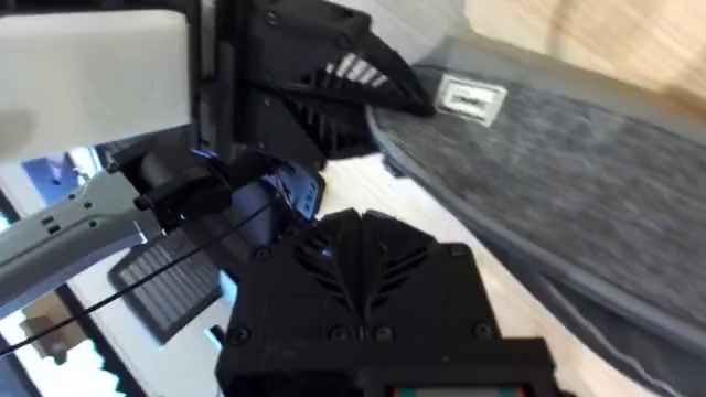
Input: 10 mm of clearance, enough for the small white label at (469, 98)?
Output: no
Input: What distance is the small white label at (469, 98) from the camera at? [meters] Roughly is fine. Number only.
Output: 0.21
